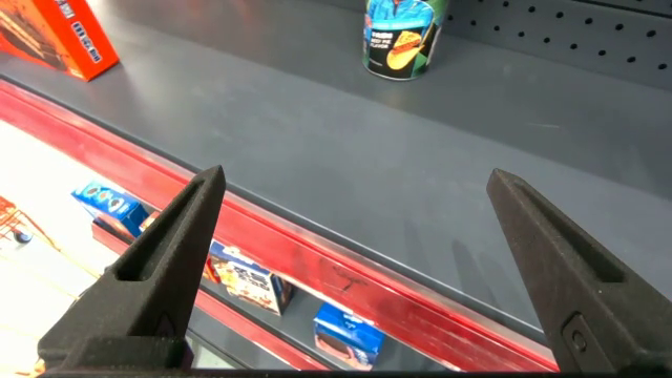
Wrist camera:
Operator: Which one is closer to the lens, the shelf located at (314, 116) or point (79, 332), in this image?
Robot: point (79, 332)
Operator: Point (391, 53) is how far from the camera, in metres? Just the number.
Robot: 0.328
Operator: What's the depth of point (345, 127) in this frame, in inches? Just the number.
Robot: 12.3
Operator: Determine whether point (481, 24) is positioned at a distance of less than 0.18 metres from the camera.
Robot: nope
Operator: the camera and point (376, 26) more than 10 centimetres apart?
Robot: yep
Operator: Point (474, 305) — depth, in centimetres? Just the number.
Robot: 21.5
